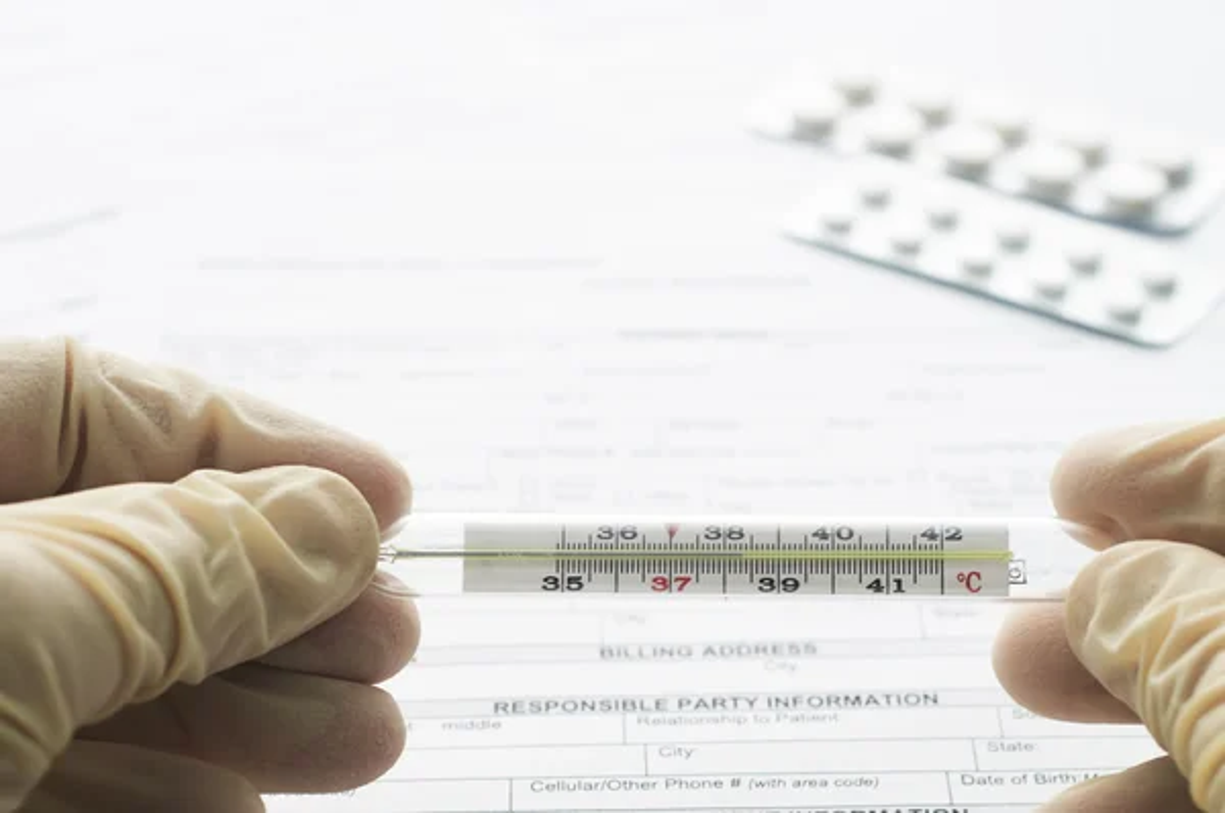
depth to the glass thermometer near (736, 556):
28 centimetres
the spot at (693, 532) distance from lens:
28 centimetres
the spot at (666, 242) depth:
36 centimetres
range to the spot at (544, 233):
36 centimetres
